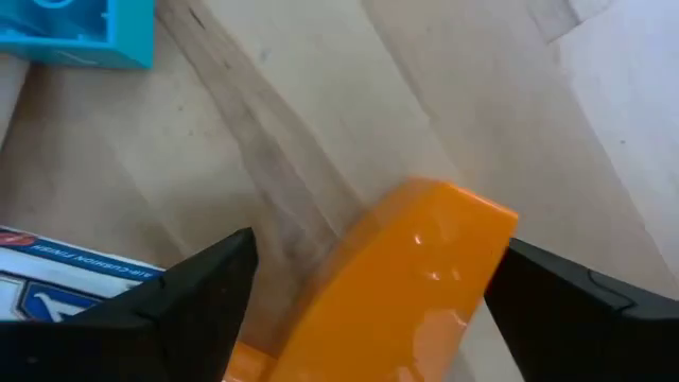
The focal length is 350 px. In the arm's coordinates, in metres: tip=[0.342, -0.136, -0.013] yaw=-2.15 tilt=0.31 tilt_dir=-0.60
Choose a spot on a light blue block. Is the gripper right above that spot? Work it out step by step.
Light blue block: at (62, 32)
Spot straight below the gripper: (371, 249)
Error right in the image ≈ -0.083 m
Error up in the image ≈ 0.061 m
Image right, in the arm's axes = (cos(yaw), sin(yaw)) = (cos(-2.15), sin(-2.15)) = (-0.547, -0.837)
Image up, in the arm's axes = (-sin(yaw), cos(yaw)) = (0.837, -0.547)
Move = error right × image right + error up × image up = -0.083 × (-0.547, -0.837) + 0.061 × (0.837, -0.547) = (0.096, 0.036) m
Target = tip + move = (0.342, -0.136) + (0.096, 0.036) = (0.438, -0.100) m
Length of the move = √(0.096² + 0.036²) = 0.103 m
Lined up (within 0.02 m)? 0.103 ≥ 0.02, so no
